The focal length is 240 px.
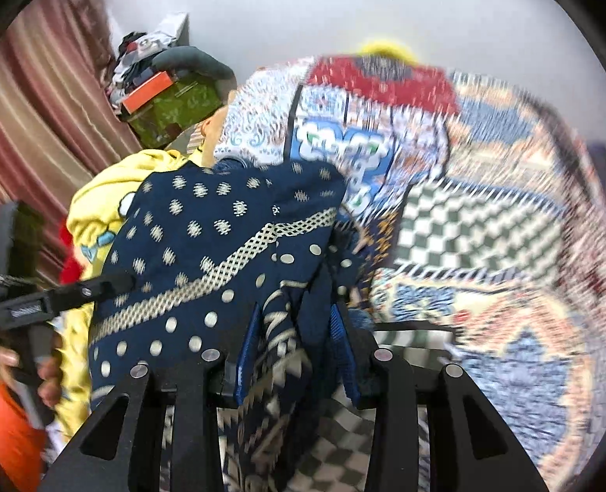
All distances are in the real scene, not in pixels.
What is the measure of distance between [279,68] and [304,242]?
0.277m

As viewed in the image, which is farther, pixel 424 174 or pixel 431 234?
pixel 424 174

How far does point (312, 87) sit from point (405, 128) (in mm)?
119

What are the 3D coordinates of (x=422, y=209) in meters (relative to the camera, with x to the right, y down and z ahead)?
(0.095, -0.029, 0.172)

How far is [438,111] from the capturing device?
0.233 metres

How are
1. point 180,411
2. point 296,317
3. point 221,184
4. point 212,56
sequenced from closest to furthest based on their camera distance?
1. point 180,411
2. point 296,317
3. point 221,184
4. point 212,56

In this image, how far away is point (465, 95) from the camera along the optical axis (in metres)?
0.229

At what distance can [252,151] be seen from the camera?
24.7cm

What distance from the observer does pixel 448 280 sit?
140mm

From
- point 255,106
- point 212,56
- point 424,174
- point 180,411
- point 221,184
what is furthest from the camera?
point 212,56

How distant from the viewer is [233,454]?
0.261 feet

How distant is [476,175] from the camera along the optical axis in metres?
0.170

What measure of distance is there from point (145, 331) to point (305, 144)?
0.223m

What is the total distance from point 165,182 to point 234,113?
16.2 cm

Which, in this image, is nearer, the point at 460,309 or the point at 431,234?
the point at 460,309

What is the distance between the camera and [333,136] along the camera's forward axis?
0.766ft

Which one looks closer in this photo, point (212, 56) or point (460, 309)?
point (460, 309)

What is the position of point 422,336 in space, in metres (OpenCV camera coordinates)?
(0.071, 0.053, 0.123)

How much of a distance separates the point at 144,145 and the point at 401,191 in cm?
158.4

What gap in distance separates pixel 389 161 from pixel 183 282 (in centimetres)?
22.7

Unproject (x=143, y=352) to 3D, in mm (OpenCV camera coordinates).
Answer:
(-80, 53, 93)

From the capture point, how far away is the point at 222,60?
3.289 ft

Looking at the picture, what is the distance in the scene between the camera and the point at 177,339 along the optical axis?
9.8 cm
